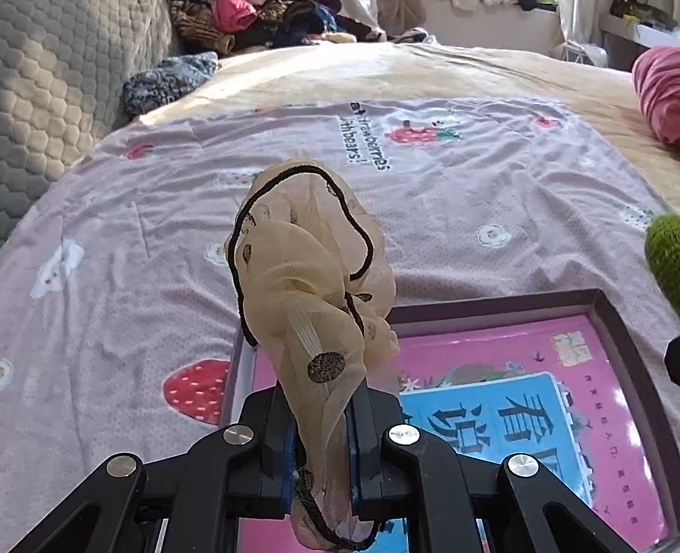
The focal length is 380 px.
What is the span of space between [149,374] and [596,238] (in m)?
0.453

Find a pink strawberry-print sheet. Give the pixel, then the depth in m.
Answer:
(95, 307), 0.324 m

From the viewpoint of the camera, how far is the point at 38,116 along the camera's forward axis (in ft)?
1.793

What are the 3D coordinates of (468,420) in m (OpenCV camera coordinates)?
(0.089, 0.099, 0.240)

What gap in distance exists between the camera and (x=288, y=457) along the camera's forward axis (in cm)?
7.8

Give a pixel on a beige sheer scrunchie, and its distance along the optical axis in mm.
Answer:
(305, 270), 104 mm

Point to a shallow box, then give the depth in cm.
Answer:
[617,345], 25.1 cm

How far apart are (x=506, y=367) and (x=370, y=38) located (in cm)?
190.8

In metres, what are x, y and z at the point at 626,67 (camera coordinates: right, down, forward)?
(2.093, -1.463, 1.867)

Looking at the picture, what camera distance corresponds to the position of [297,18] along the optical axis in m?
1.367

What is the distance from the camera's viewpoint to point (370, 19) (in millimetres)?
1802

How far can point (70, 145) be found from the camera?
64.9 centimetres

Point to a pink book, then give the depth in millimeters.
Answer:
(491, 394), 252 millimeters

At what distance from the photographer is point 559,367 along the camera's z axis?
26.0cm

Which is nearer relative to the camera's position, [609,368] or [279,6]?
[609,368]

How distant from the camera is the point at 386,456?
3.06 inches

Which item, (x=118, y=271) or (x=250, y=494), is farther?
(x=118, y=271)

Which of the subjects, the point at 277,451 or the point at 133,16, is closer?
the point at 277,451

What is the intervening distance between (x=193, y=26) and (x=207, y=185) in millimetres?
1157

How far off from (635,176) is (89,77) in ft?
3.788

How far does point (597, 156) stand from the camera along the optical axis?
49.6cm
